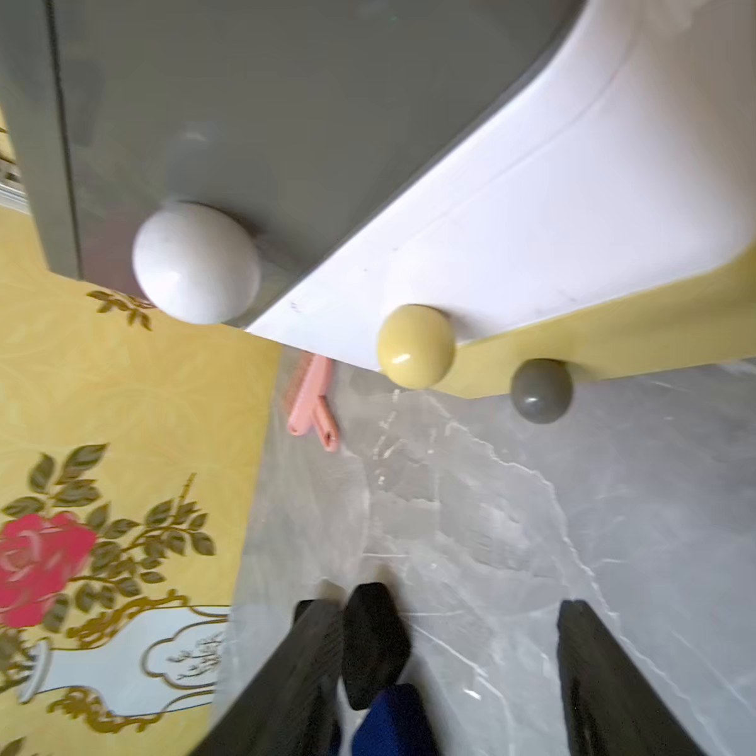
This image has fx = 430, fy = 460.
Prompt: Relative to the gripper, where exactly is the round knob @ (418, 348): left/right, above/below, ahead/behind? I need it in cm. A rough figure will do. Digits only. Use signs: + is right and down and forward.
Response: -1, -3, 8

